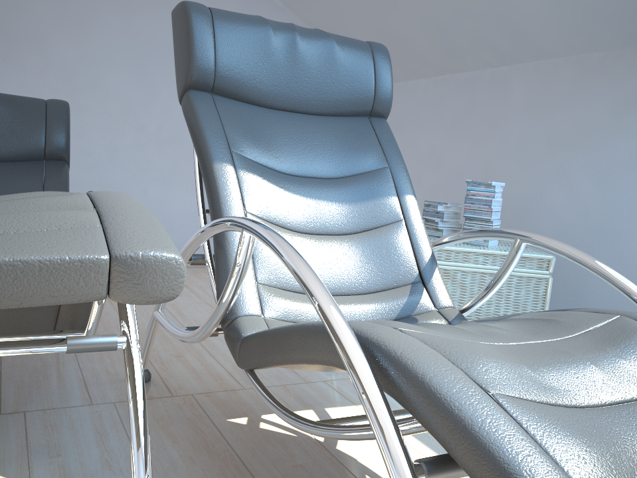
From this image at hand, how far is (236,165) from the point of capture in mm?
1617

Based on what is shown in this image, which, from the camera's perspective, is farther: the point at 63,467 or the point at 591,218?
the point at 591,218

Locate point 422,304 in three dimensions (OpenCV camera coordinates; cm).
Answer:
(29, 18, 166)

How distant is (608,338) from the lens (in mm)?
1053

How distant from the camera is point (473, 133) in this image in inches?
148

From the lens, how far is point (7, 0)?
3530 mm

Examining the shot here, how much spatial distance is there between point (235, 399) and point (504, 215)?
2198mm

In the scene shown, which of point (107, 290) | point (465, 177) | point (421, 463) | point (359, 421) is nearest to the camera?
point (107, 290)

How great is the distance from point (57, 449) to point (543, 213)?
268cm

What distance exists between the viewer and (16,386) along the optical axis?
1911mm

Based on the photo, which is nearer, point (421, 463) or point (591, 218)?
point (421, 463)

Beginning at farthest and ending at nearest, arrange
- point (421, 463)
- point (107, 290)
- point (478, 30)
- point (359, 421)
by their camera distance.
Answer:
1. point (478, 30)
2. point (359, 421)
3. point (421, 463)
4. point (107, 290)

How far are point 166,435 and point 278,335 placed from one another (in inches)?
29.6

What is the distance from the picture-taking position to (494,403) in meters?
0.73

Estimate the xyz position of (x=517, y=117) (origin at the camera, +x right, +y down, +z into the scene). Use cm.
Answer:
(117, -71, 345)

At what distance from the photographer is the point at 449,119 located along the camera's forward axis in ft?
13.1

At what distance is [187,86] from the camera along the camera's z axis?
172 cm

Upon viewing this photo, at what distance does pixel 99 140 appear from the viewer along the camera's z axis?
3.88m

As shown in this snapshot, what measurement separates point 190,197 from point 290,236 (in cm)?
275

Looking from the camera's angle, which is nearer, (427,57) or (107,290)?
(107,290)

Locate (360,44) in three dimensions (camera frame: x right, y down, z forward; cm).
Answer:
(14, -66, 202)

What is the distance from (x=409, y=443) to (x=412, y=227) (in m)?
0.64

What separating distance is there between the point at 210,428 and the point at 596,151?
2358mm
